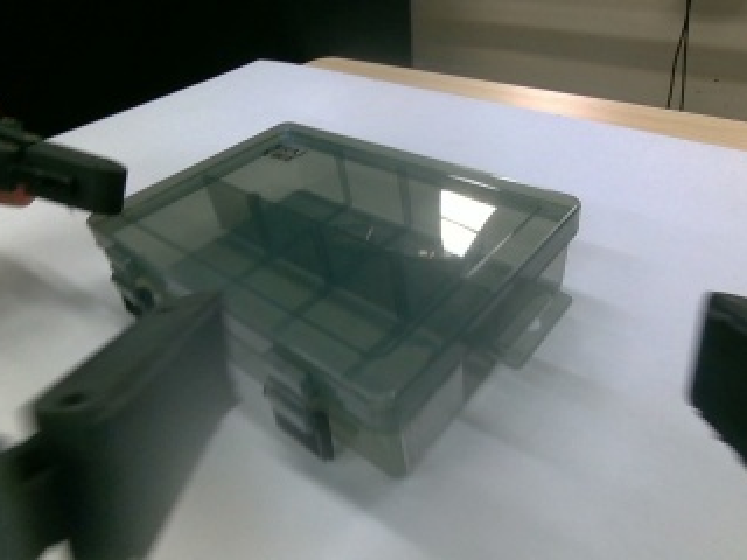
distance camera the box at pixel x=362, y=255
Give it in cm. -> Approx. 22.6 cm.
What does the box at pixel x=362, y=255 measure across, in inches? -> Approx. 8.4 in.
